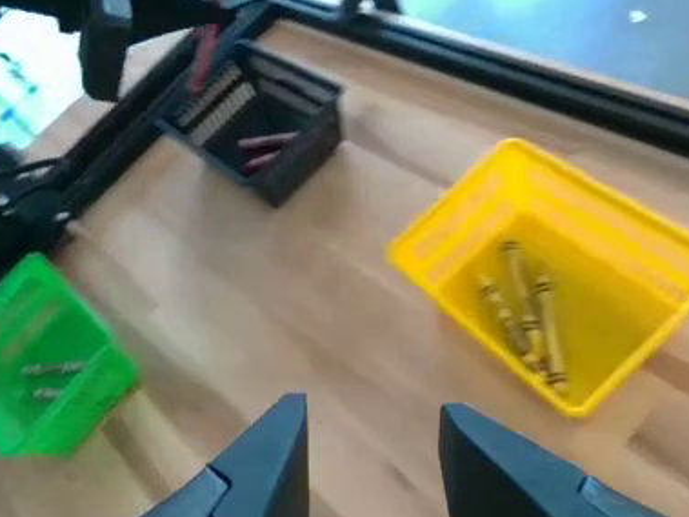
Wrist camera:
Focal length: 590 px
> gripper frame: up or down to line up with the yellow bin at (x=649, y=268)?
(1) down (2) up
(1)
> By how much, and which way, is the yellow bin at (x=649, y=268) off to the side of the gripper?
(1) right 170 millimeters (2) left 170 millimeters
(1)
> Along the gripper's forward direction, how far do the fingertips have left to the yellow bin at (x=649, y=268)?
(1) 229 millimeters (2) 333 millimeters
(1)
